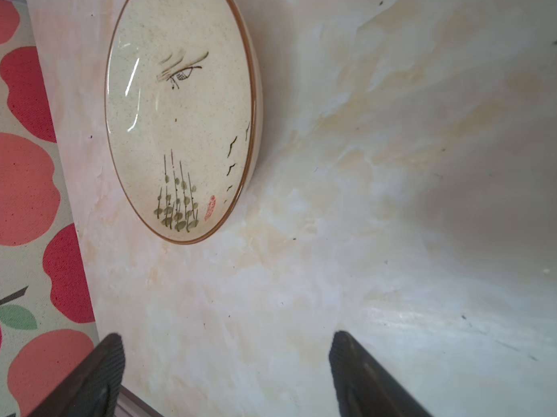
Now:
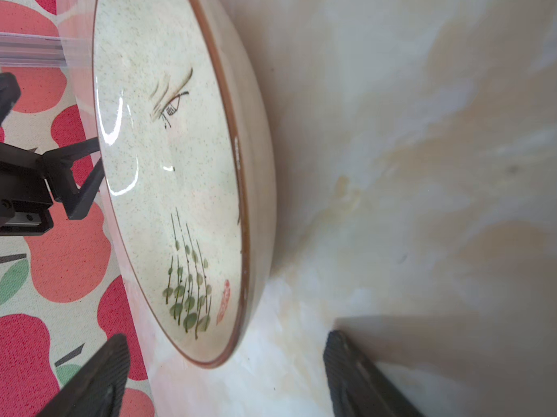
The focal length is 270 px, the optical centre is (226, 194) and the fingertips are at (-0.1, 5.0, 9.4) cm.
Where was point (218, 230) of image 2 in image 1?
[210, 163]
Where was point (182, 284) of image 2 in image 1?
[170, 206]
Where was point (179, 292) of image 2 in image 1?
[168, 210]
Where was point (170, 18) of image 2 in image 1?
[198, 14]
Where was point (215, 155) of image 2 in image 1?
[217, 112]
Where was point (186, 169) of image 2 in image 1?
[189, 121]
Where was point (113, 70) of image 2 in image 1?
[132, 34]
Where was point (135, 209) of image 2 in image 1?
[129, 149]
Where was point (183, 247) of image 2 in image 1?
[173, 180]
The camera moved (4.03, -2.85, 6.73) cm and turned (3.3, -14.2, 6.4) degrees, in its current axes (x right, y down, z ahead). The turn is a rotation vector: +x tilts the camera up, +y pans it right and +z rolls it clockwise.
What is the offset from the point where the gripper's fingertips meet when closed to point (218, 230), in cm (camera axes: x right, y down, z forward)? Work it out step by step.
Same point in image 1: (210, 163)
Lens distortion: small
With the camera's turn undone = (210, 163) rotated by (-3.3, 14.2, -6.4) degrees = (275, 177)
Shift in x = 275 − 218 = 57 px
Pixels from centre = 275 − 226 = 49 px
Depth = (focal length × move right − pixels from centre × move ahead) ÷ shift = (270 × 4.03 − 49 × 6.73) ÷ 57 = (1088.1 − 329.77) ÷ 57 = 758.33 ÷ 57 = 13.3 cm
Right of the camera = (x − centre x) × depth ÷ focal length = (218 − 226) × 13.3 ÷ 270 = -0.4 cm
Down from the camera = (y − centre y) × depth ÷ focal length = (230 − 194) × 13.3 ÷ 270 = 1.8 cm
Offset = (right, down, depth) − fingertips = (-0.4, 1.8, 13.3) − (-0.1, 5.0, 9.4) = (-0.3, -3.2, 3.9) cm
If I closed now, would that point be between the fingertips? no
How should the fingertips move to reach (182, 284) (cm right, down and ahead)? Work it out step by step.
Same point in image 1: (170, 206)
Lens distortion: small
With the camera's turn undone = (170, 206) rotated by (-3.3, 14.2, -6.4) degrees = (240, 224)
Shift in y = 224 − 284 = -60 px
Pixels from centre = 224 − 194 = 30 px
Depth = (focal length × move down − pixels from centre × move ahead) ÷ shift = (270 × (-2.85) − 30 × 6.73) ÷ (-60) = (-769.5 − 201.9) ÷ (-60) = -971.4 ÷ (-60) = 16.2 cm
Right of the camera ≈ -2.6 cm
Down from the camera ≈ 5.1 cm
Offset = (right, down, depth) − fingertips = (-2.6, 5.1, 16.2) − (-0.1, 5.0, 9.4) = (-2.5, 0.1, 6.8) cm
If I closed now, would that point be between the fingertips? no
